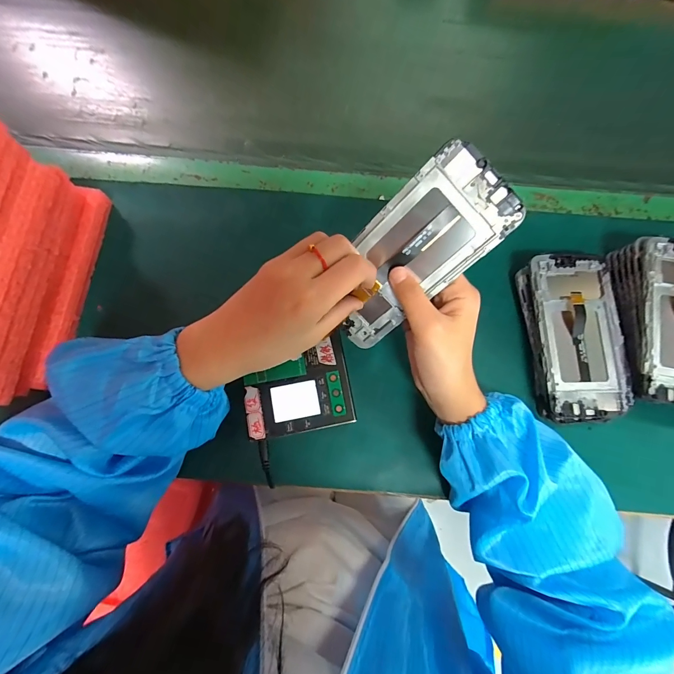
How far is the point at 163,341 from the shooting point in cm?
23.4

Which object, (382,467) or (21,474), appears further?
(382,467)

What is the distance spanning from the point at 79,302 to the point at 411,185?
339 millimetres

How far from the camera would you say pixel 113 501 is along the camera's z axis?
0.261 metres

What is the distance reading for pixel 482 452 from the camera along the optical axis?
245 mm

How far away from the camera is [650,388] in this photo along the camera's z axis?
0.977ft

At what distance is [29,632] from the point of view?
0.179 metres

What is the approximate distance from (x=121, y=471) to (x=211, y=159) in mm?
340

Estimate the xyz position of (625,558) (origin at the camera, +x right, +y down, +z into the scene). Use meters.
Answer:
(0.890, 0.686, 1.020)

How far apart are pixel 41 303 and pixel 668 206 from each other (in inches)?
26.15

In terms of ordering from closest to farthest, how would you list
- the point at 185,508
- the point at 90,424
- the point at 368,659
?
the point at 90,424 < the point at 368,659 < the point at 185,508

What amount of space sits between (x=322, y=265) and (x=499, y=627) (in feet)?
0.935

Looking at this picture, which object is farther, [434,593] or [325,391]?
[434,593]

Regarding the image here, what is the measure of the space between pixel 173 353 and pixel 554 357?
330 mm

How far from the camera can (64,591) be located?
0.201 metres

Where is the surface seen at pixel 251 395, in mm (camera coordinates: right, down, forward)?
(-77, 53, 297)

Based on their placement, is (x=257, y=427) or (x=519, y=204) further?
(x=257, y=427)

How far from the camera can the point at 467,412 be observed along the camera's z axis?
0.256 metres

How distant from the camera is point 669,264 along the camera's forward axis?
326mm

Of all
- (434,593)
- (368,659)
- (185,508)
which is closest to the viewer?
(368,659)

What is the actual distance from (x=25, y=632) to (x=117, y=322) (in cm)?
24.6

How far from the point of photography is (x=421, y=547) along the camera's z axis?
1.448ft

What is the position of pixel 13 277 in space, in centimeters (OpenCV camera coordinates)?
(-25.7, -4.7, 26.2)
